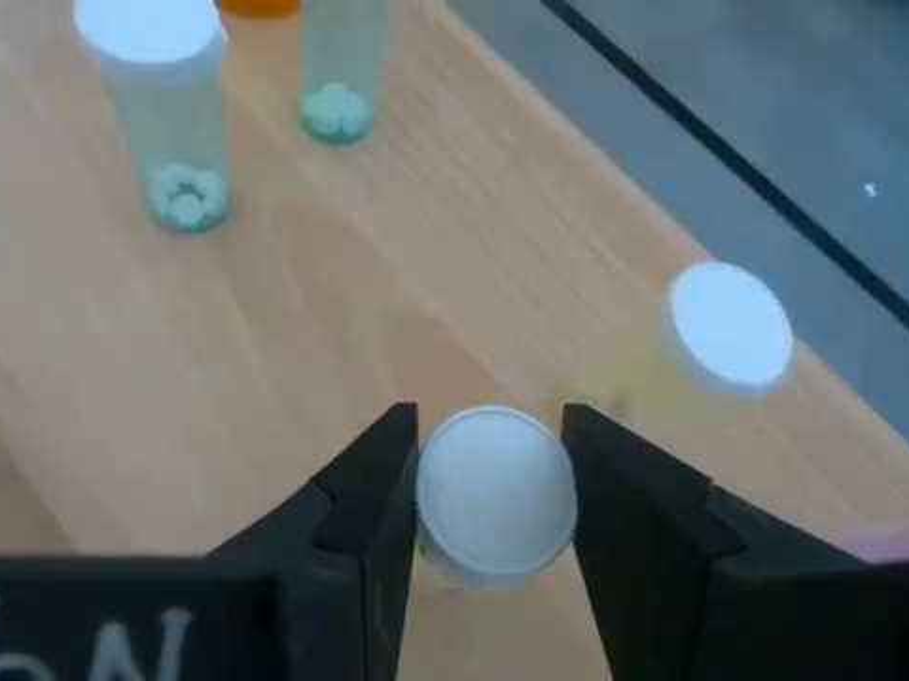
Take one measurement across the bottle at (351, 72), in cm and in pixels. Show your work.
True size ≈ 2.3 cm
Endpoints: (304, 71), (382, 73)
Apparent size = √((382 − 304)² + (73 − 71)²) = 78 px
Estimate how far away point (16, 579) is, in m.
0.033
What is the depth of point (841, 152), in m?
1.791
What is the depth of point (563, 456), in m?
0.096
